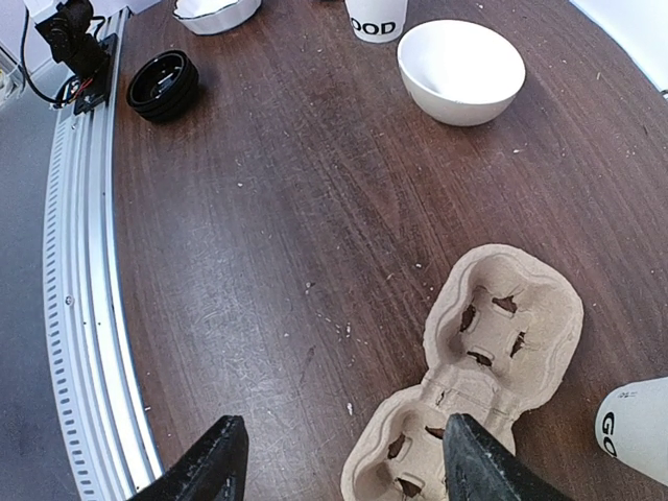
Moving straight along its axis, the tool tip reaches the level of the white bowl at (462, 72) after 300 mm.
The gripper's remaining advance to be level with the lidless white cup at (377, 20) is 347 mm.
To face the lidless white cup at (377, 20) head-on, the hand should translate 39 mm right and 183 mm up.
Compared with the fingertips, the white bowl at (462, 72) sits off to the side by 123 mm right.
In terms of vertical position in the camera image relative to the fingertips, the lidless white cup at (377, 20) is further up.
